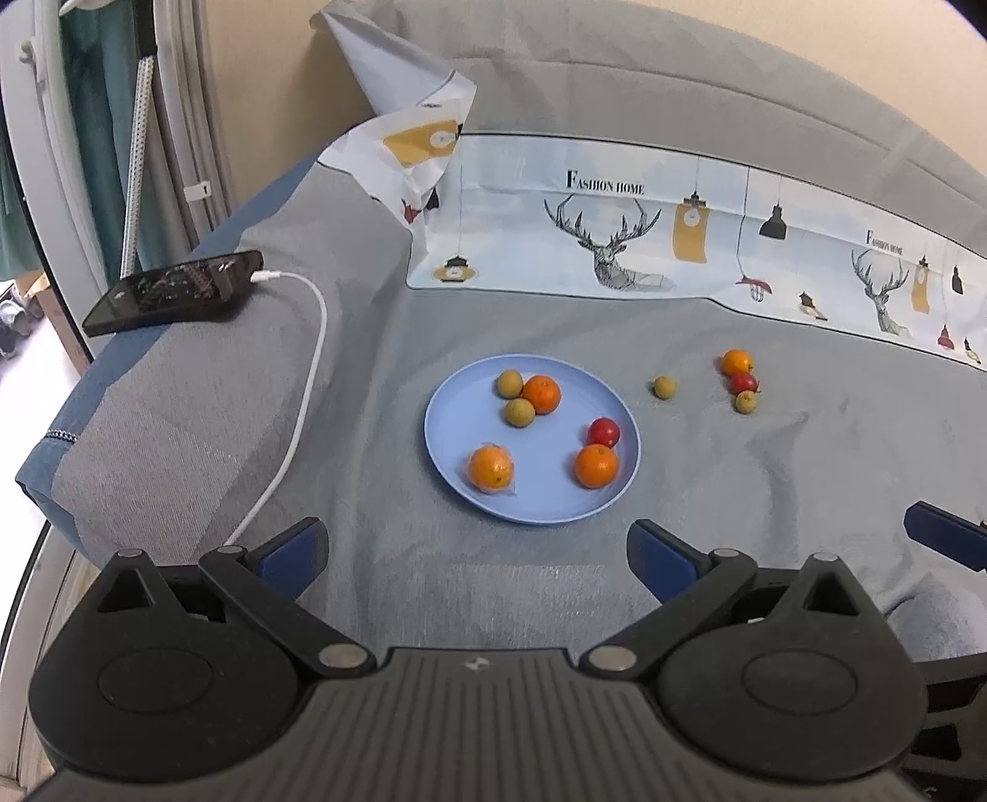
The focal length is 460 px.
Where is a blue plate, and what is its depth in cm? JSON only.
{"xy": [450, 425], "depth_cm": 42.7}
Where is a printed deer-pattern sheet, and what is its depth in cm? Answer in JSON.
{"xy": [617, 234], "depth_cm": 69.4}
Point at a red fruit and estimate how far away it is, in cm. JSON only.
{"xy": [603, 432], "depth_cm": 41.3}
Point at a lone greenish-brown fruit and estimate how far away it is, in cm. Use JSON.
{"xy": [664, 388], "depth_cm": 48.2}
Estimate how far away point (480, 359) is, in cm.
50.8
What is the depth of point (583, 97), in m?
0.56
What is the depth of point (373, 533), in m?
0.35
